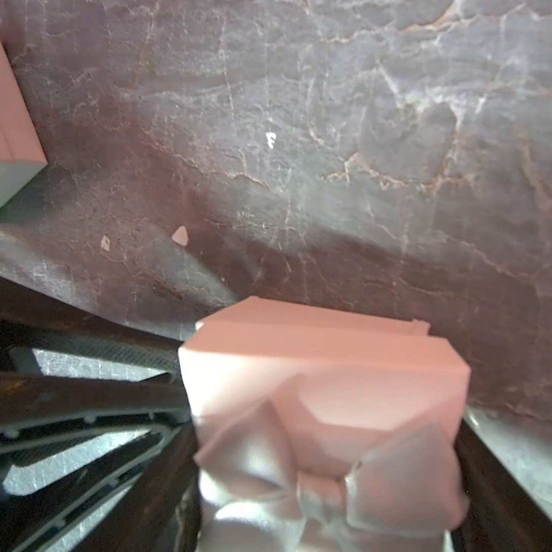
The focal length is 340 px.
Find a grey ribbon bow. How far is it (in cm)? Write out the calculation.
Pixel: (392, 507)
Endpoints: (200, 476), (460, 476)
Apparent size = 460 - 200 = 260 px
Real size ≈ 5.9 cm
Depth = focal length * real size / apparent size = 340 * 5.9 / 260 = 7.7 cm
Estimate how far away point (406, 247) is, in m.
0.12
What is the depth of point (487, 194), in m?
0.11
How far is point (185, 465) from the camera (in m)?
0.08
